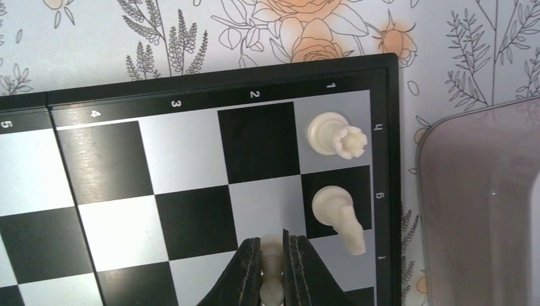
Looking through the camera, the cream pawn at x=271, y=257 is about 9.0 cm away.
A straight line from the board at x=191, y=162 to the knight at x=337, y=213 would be 6.3 cm long.
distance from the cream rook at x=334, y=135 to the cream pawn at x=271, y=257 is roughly 4.6 cm
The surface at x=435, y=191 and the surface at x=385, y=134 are 4.3 cm apart.
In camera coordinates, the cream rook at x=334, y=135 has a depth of 9.3 cm.
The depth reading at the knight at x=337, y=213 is 10.4 cm.
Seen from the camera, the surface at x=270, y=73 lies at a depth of 11.1 cm.
